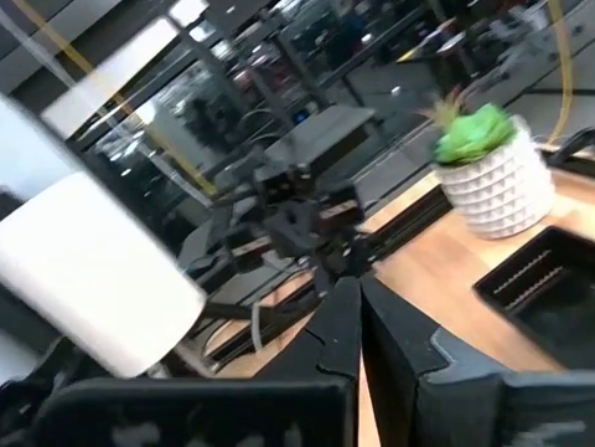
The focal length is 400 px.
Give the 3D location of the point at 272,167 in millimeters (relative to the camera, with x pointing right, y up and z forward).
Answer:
(-33, 76, 546)

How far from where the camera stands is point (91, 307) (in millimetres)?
504

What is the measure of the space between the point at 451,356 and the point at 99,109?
379.3 cm

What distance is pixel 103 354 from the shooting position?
53.4 cm

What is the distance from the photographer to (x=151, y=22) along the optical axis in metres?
3.177

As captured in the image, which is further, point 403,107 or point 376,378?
point 403,107

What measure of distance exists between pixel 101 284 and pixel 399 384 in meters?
0.508

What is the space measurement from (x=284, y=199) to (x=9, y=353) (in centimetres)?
301.0

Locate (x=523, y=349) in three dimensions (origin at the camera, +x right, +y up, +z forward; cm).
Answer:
(23.7, -13.1, 40.2)

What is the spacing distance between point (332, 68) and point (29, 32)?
231.2 cm

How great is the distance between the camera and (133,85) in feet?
10.942

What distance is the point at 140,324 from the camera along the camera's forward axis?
0.525 metres

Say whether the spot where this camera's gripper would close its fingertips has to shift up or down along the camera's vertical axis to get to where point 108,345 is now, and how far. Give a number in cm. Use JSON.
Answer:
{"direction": "down", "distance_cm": 13.7}

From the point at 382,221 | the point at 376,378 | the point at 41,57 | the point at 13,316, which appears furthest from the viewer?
the point at 41,57

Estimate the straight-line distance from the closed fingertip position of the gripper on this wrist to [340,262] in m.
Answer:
0.619

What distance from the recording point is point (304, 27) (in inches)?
128.76

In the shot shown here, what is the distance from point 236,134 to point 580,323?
337.9 cm

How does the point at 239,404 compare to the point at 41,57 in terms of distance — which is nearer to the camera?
the point at 239,404

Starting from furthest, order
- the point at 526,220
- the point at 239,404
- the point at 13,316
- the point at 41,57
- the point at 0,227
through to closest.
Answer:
the point at 41,57
the point at 13,316
the point at 526,220
the point at 0,227
the point at 239,404

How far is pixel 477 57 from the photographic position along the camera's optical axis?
333.8cm

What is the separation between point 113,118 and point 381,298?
12.349 feet

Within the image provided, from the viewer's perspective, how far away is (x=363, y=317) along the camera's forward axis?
0.085 m

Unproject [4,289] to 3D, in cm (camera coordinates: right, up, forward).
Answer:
(-176.5, -40.1, 251.9)

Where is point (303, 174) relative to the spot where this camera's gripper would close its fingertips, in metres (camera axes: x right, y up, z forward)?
(-0.009, 0.085, 0.436)

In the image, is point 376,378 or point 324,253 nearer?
point 376,378

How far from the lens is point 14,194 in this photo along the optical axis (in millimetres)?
3074

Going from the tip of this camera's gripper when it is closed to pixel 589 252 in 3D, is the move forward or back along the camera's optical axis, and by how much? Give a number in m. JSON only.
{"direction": "forward", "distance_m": 0.271}
